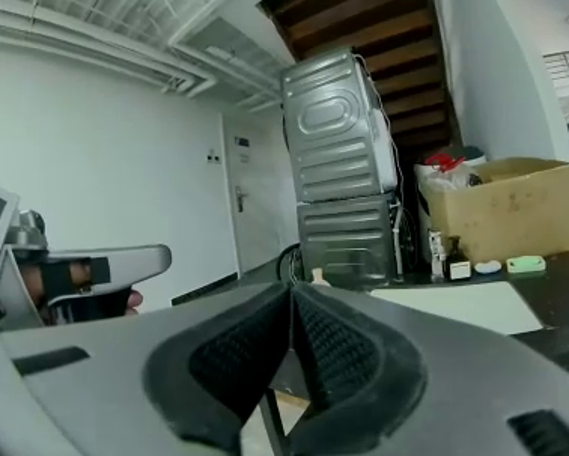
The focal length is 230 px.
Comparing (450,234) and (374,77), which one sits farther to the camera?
(374,77)

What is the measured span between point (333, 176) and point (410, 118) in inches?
66.44

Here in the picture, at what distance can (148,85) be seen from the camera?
1801 mm

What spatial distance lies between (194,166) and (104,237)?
45.66 inches

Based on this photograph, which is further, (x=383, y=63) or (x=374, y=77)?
(x=374, y=77)

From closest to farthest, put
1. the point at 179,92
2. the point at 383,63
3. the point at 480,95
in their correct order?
the point at 480,95
the point at 383,63
the point at 179,92

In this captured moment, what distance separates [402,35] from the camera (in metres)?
1.26

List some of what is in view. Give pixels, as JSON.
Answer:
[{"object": "counter", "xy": [559, 303]}]

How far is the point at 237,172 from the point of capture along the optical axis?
112.34 inches

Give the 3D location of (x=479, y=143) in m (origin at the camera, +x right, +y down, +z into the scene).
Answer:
(1.706, -0.636, 1.507)

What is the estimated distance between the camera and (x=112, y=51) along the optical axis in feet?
4.08

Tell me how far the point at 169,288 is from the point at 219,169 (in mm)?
1415

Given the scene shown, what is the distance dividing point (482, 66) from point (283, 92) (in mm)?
1343

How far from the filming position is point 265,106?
2920 mm

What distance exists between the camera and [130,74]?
1591mm

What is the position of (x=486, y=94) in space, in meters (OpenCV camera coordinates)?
(1.373, -0.808, 1.023)

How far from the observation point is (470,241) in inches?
25.75

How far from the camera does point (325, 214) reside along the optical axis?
1.20 meters
